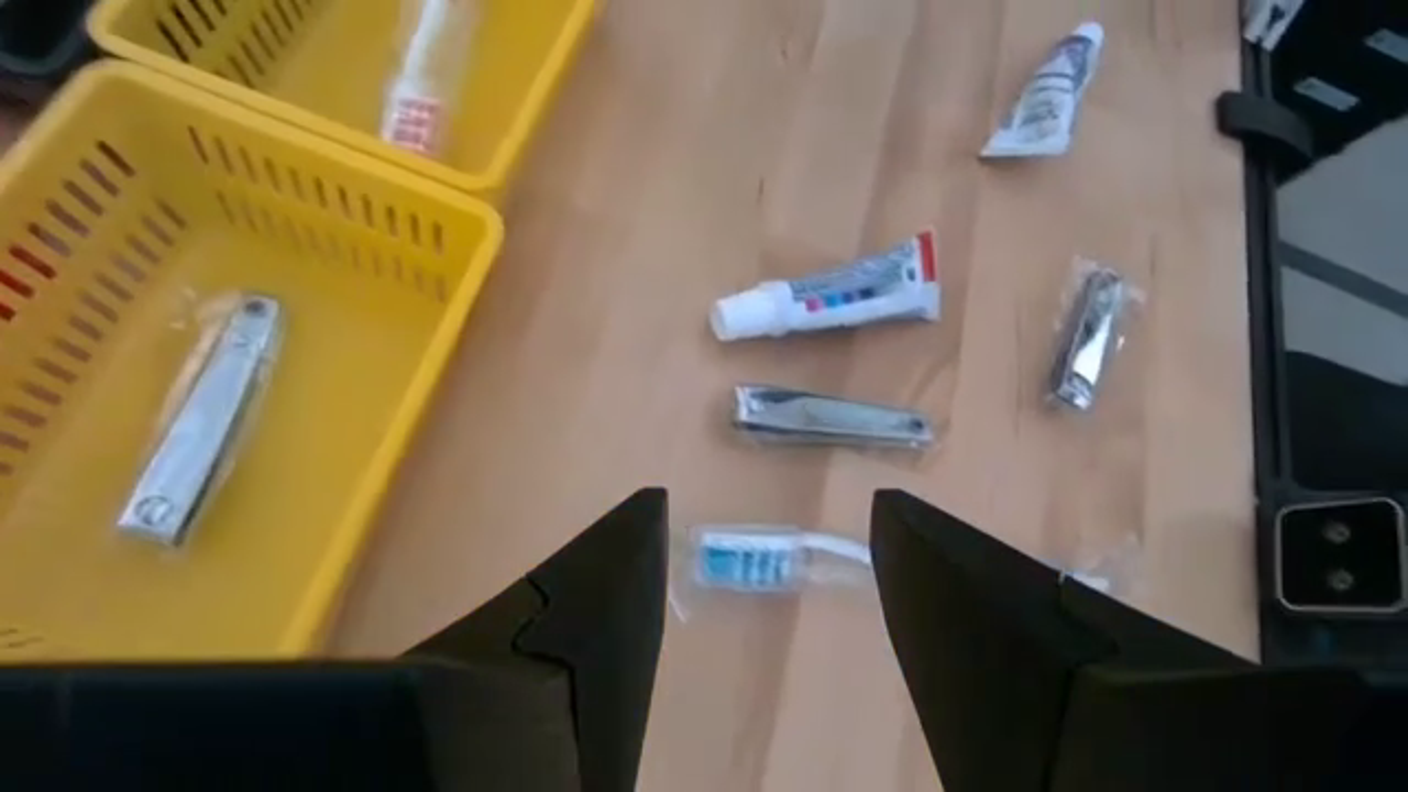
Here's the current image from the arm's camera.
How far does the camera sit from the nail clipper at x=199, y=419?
Approximately 20 cm.
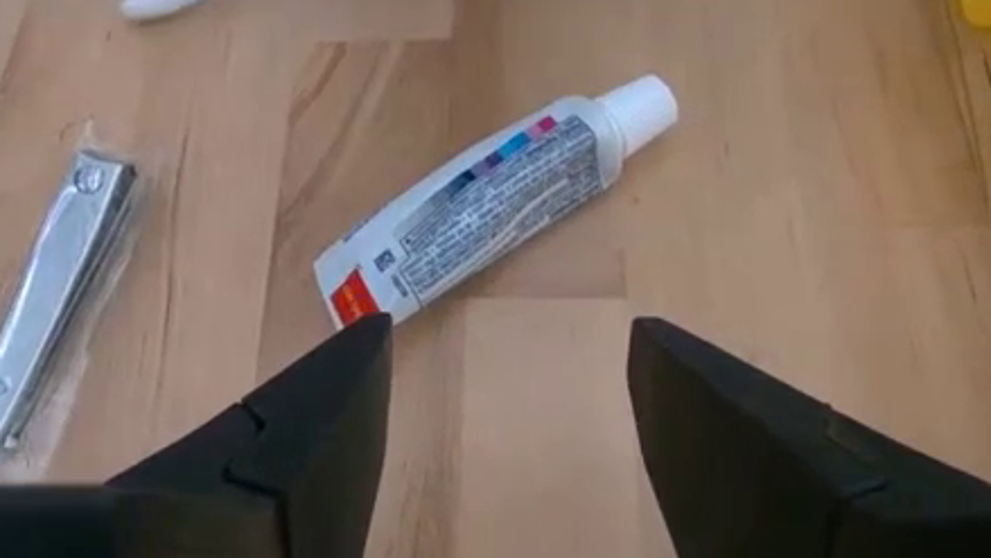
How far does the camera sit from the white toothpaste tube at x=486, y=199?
Approximately 17 cm.
